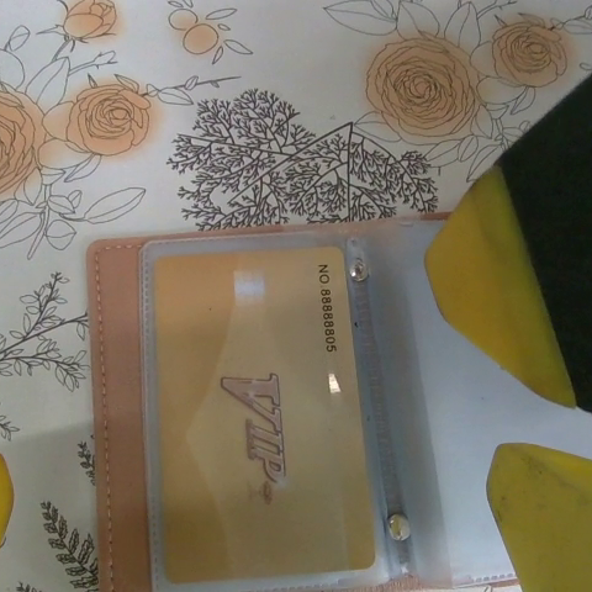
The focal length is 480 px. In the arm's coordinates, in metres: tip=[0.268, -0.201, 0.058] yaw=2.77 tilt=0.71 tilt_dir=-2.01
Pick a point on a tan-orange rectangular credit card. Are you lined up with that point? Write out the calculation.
Tan-orange rectangular credit card: pixel (264, 490)
Going straight down, the gripper lands at: (240, 459)
Gap right in the picture ≈ 0.006 m
Gap up in the picture ≈ -0.008 m
Picture right, in the arm's axes = (cos(yaw), sin(yaw)) = (cos(2.77), sin(2.77)) = (-0.932, 0.363)
Picture up, in the arm's axes = (-sin(yaw), cos(yaw)) = (-0.363, -0.932)
Move = gap right × picture right + gap up × picture up = 0.006 × (-0.932, 0.363) + (-0.008) × (-0.363, -0.932) = (-0.003, 0.010) m
Target = tip + move = (0.268, -0.201) + (-0.003, 0.010) = (0.265, -0.191) m
Distance to move = √((-0.003)² + 0.010²) = 0.010 m
Lined up (within 0.02 m)? 0.010 < 0.02, so yes
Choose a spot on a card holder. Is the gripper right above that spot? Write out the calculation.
Card holder: pixel (300, 426)
Going straight down, the gripper lands at: (240, 459)
Gap right in the picture ≈ 0.016 m
Gap up in the picture ≈ 0.008 m
Picture right, in the arm's axes = (cos(yaw), sin(yaw)) = (cos(2.77), sin(2.77)) = (-0.932, 0.363)
Picture up, in the arm's axes = (-sin(yaw), cos(yaw)) = (-0.363, -0.932)
Move = gap right × picture right + gap up × picture up = 0.016 × (-0.932, 0.363) + 0.008 × (-0.363, -0.932) = (-0.018, -0.002) m
Target = tip + move = (0.268, -0.201) + (-0.018, -0.002) = (0.250, -0.203) m
Distance to move = √((-0.018)² + (-0.002)²) = 0.018 m
Lined up (within 0.02 m)? 0.018 < 0.02, so yes
